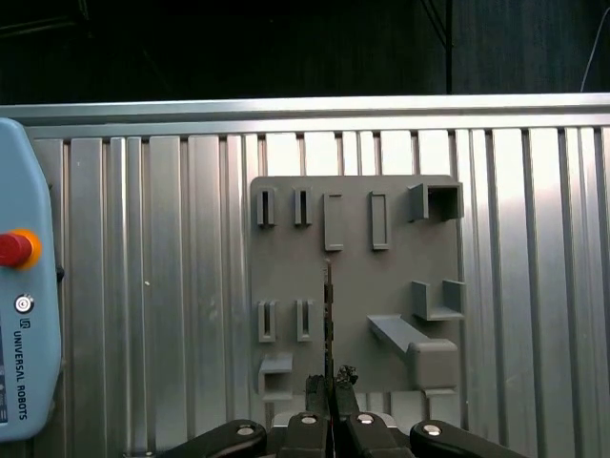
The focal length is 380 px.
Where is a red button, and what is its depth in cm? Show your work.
Pixel: (15, 247)
Endpoints: (16, 235), (16, 266)
Size in the image = 266 - 235 = 31 px
True size ~ 2.7 cm
Depth = focal length * true size / size in the image = 380 * 2.7 / 31 = 33.1 cm
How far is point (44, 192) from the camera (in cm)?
34.5
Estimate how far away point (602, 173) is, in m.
0.397
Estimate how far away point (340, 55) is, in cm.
122.5
